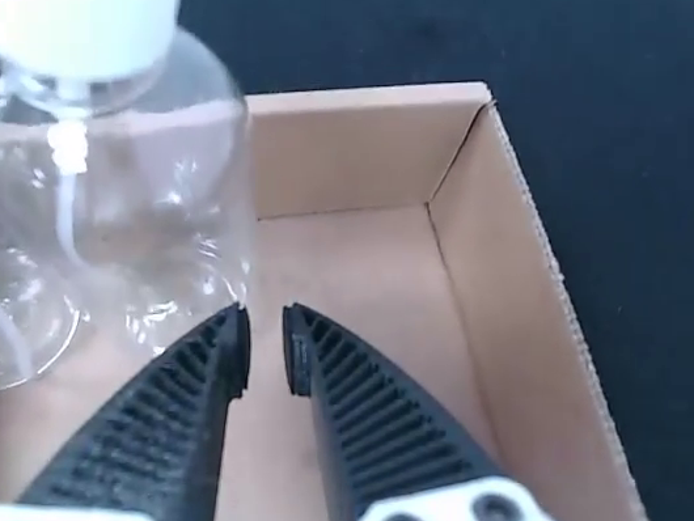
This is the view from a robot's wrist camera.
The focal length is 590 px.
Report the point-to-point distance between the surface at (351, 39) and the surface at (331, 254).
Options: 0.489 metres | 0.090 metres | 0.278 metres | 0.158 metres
0.090 metres

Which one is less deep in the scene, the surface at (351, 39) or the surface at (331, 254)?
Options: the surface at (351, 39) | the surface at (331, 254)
the surface at (331, 254)

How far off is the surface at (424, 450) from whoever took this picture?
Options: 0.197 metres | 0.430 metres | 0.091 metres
0.091 metres

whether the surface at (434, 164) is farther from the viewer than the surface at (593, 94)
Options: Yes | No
No

